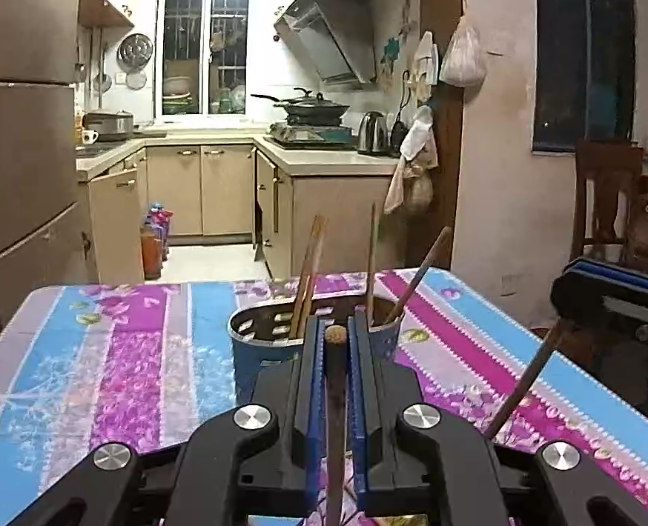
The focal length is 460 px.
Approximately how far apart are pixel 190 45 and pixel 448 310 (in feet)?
11.084

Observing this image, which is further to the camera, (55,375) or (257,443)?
(55,375)

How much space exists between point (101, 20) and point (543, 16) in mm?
2779

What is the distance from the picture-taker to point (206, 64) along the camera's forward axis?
11.024ft

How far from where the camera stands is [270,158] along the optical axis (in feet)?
7.434

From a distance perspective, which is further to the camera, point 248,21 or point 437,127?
point 248,21

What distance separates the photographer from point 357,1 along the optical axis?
2.159 m

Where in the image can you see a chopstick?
(333, 459)

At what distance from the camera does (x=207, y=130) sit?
3.172m

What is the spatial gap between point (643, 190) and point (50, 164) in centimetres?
235.6

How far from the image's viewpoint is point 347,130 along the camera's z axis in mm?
2312

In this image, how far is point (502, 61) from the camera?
1520mm

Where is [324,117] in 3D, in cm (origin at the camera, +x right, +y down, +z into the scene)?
(0.1, -76.7, 232.9)

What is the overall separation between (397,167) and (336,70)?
1099 mm

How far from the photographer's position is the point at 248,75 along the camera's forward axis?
346.9 cm

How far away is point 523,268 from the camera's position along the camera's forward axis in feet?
6.136

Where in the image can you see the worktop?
(75, 370)

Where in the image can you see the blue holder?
(253, 355)

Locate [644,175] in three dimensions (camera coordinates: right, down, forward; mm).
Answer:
(1537, -374, 1765)

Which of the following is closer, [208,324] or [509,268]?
[208,324]
